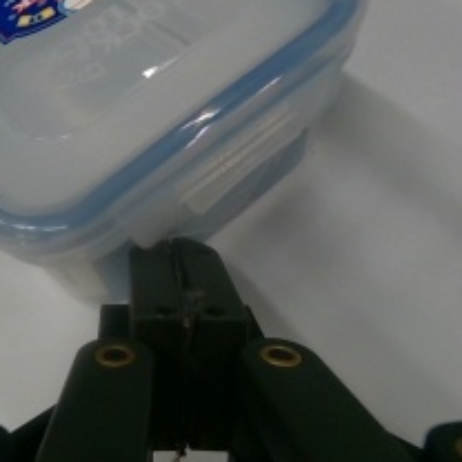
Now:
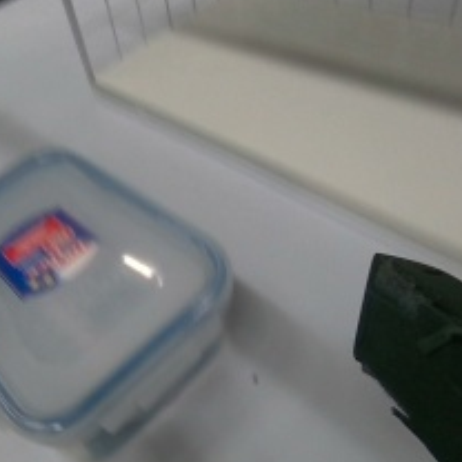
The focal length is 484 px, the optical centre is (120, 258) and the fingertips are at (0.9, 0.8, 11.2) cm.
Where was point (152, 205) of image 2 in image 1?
out of view
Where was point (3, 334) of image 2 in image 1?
out of view
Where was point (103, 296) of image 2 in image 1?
[138, 32]
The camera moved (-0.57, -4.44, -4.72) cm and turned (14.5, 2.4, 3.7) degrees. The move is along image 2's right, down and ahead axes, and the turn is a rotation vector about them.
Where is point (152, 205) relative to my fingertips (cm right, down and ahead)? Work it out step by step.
Match in image 1: out of view, so can't triangulate
Depth ≈ 19.0 cm
Right of the camera = (x - centre x) * depth / focal length = (152 - 120) * 19.0 / 484 = 1.3 cm
Down from the camera = (y - centre y) * depth / focal length = (205 - 258) * 19.0 / 484 = -2.1 cm
From the fingertips = (right, down, depth) - fingertips = (1.3, -2.1, 19.0) - (0.9, 0.8, 11.2) = (0.4, -2.9, 7.8) cm
Would closing now pinch that exact spot? no
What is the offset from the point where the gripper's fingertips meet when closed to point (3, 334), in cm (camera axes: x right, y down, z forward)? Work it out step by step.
Match in image 1: out of view, so can't triangulate
Depth ≈ 16.5 cm
Right of the camera = (x - centre x) * depth / focal length = (3 - 120) * 16.5 / 484 = -4.0 cm
Down from the camera = (y - centre y) * depth / focal length = (334 - 258) * 16.5 / 484 = 2.6 cm
From the fingertips = (right, down, depth) - fingertips = (-4.0, 2.6, 16.5) - (0.9, 0.8, 11.2) = (-4.9, 1.8, 5.3) cm
Would closing now pinch that exact spot? no
